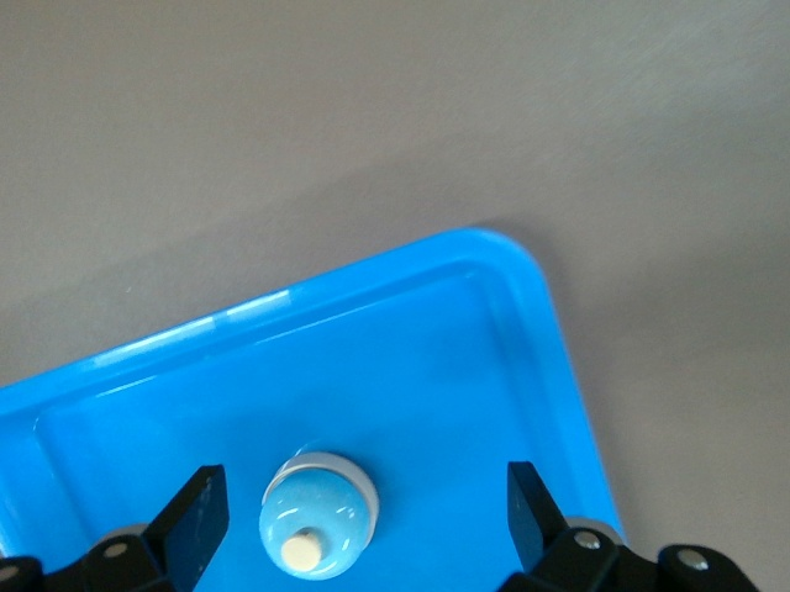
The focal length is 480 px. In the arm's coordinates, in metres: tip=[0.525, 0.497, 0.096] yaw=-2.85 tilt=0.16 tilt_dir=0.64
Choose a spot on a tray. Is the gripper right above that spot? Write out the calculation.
Tray: at (412, 363)
Going straight down, the gripper lands at: (401, 380)
Gap right in the picture: about 0.006 m
Gap up in the picture: about 0.010 m
Picture right, in the arm's axes = (cos(yaw), sin(yaw)) = (cos(-2.85), sin(-2.85)) = (-0.958, -0.287)
Picture up, in the arm's axes = (-sin(yaw), cos(yaw)) = (0.287, -0.958)
Move = gap right * picture right + gap up * picture up = 0.006 * (-0.958, -0.287) + 0.010 * (0.287, -0.958) = (-0.003, -0.011) m
New position = tip + move = (0.525, 0.497) + (-0.003, -0.011) = (0.522, 0.486) m
Distance to move = sqrt((-0.003)^2 + (-0.011)^2) = 0.011 m
Lined up (within 0.02 m)? 0.011 < 0.02, so yes
